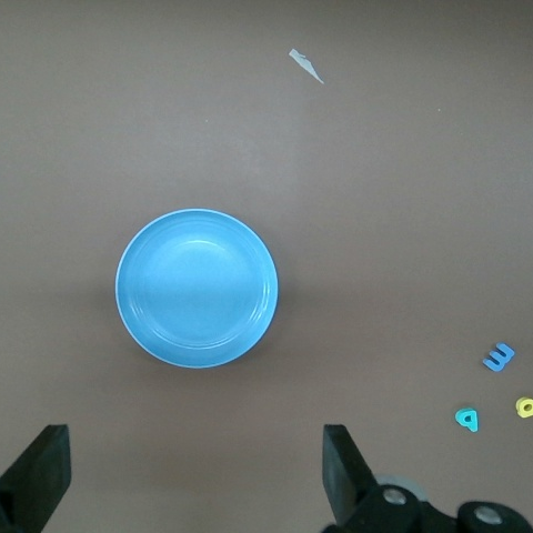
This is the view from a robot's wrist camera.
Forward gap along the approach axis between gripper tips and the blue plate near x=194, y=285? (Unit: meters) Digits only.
0.377
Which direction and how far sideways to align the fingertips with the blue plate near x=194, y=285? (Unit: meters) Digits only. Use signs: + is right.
-0.027
